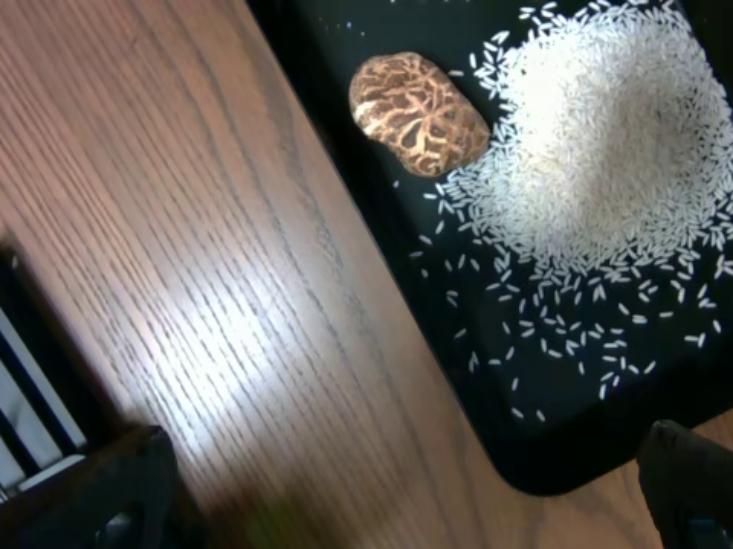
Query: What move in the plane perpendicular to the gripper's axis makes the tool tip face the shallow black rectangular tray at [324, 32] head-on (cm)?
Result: Left: 4 centimetres, then up: 7 centimetres
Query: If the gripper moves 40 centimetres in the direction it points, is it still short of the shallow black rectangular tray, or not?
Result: Nope
